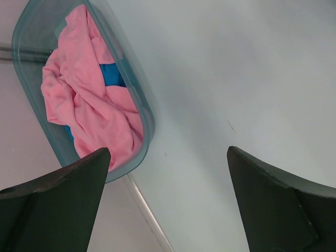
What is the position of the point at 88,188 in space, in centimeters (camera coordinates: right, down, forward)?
(-4.5, 3.4, 11.3)

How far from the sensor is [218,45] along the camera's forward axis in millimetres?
317

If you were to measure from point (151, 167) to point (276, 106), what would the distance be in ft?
0.85

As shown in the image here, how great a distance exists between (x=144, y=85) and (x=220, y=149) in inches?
7.22

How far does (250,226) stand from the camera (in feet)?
0.36

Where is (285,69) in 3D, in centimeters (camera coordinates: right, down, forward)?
(16.1, -8.1, 28.5)

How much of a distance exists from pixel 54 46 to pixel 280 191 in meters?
0.57

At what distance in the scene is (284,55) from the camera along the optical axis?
0.925 feet

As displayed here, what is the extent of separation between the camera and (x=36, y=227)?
0.226 ft

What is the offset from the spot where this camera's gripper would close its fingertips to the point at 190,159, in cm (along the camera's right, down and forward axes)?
(4.1, 4.2, 23.0)

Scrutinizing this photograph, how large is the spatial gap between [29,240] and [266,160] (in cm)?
32.2

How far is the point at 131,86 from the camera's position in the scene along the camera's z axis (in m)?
0.32

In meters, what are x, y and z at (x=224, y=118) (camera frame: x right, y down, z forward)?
(0.090, -0.014, 0.337)

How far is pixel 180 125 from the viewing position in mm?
375

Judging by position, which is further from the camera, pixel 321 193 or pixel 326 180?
pixel 326 180

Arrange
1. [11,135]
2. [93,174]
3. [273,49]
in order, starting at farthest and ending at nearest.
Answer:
[11,135]
[273,49]
[93,174]

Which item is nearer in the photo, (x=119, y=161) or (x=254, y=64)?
(x=254, y=64)

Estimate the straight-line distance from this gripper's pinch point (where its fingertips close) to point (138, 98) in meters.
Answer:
0.20

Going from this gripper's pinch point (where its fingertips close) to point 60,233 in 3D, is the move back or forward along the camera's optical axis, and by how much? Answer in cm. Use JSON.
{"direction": "back", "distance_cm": 6.5}

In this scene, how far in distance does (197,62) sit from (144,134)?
14.6 centimetres

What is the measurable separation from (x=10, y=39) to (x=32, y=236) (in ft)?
1.70

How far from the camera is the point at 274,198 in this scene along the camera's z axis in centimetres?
8.4

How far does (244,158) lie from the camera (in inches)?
4.64

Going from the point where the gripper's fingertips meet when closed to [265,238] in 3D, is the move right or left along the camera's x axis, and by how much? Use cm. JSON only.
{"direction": "right", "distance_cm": 4.6}

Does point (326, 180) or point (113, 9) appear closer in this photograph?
point (326, 180)

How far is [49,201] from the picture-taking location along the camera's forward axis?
0.08m

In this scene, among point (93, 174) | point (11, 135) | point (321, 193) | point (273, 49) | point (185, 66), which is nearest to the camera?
point (321, 193)
